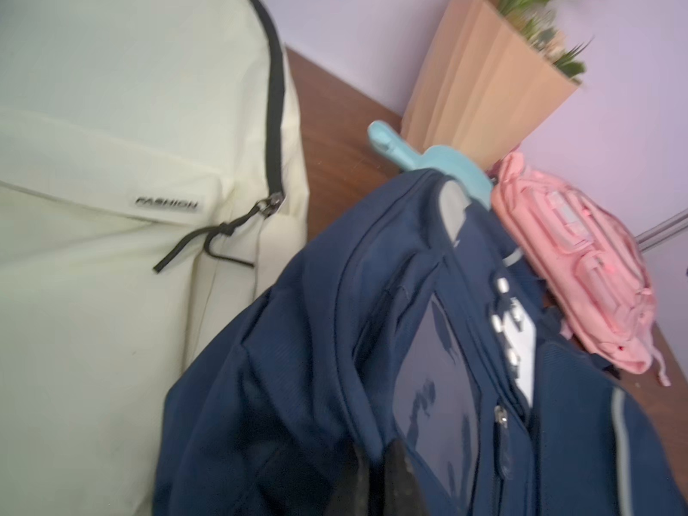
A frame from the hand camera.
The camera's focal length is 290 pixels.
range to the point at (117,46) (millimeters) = 242
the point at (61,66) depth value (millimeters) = 224
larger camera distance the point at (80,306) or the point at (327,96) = point at (327,96)
